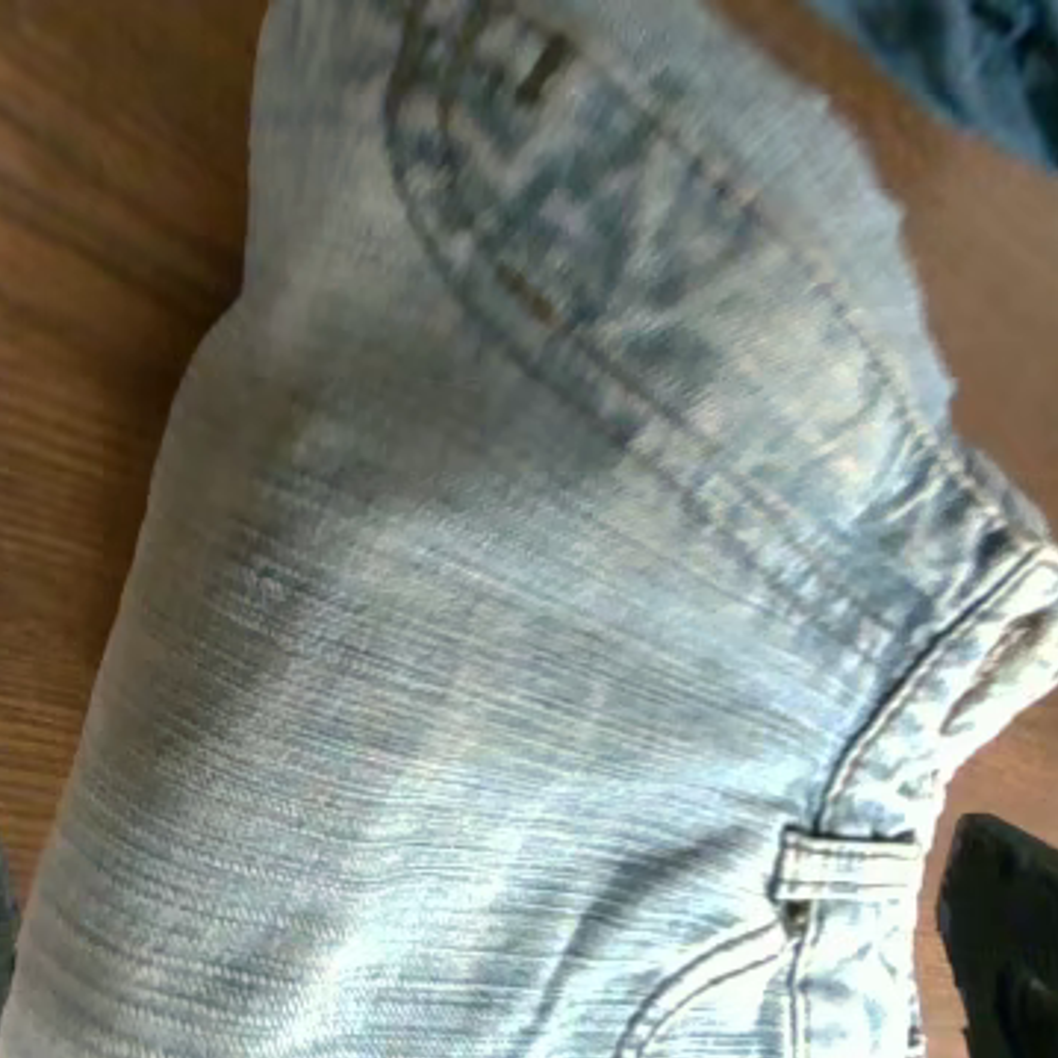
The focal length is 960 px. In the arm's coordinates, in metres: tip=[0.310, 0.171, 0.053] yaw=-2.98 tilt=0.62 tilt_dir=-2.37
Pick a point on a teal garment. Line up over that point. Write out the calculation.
Teal garment: pixel (602, 602)
Going straight down, the gripper lands at: (381, 794)
Offset right in the picture: about 0.031 m
Offset up in the picture: about 0.021 m
Picture right, in the arm's axes = (cos(yaw), sin(yaw)) = (cos(-2.98), sin(-2.98)) = (-0.987, -0.161)
Picture up, in the arm's axes = (-sin(yaw), cos(yaw)) = (0.161, -0.987)
Move = offset right * picture right + offset up * picture up = 0.031 * (-0.987, -0.161) + 0.021 * (0.161, -0.987) = (-0.027, -0.026) m
Target = tip + move = (0.310, 0.171) + (-0.027, -0.026) = (0.283, 0.145) m
Length of the move = sqrt((-0.027)^2 + (-0.026)^2) = 0.037 m
Lined up before moving (within 0.02 m)? 0.037 >= 0.02, so no
